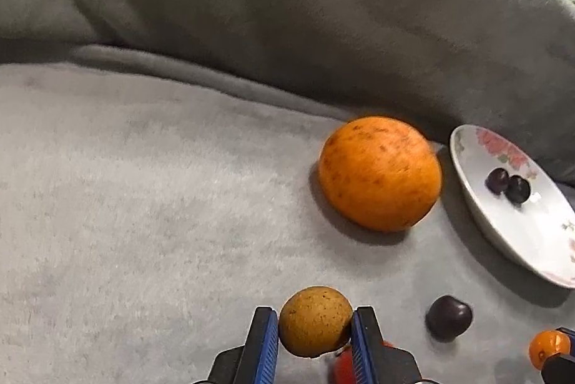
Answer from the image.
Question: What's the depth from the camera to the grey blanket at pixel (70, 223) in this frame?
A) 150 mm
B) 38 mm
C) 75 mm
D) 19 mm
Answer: A

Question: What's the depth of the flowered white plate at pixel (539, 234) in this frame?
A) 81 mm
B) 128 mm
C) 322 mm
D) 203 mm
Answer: C

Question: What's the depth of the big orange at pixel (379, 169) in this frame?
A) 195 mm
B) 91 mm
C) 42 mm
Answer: A

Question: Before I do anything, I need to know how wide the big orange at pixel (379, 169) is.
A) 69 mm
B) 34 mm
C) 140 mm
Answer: A

